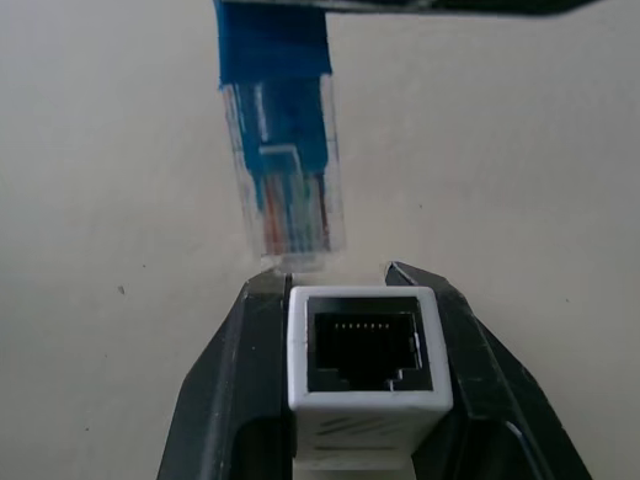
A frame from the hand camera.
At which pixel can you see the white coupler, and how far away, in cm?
(369, 364), 7.1 cm
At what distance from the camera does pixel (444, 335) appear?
Roughly 7.3 cm.
